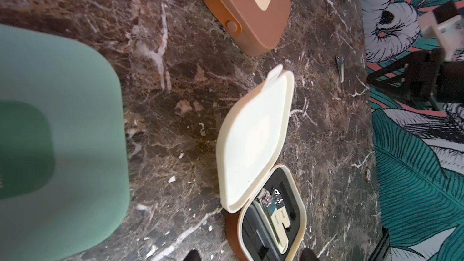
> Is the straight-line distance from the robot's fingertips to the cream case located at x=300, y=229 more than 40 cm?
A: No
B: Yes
A
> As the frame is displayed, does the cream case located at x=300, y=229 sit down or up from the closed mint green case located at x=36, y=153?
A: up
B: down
B
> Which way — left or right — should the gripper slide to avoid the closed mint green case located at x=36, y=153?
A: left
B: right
B
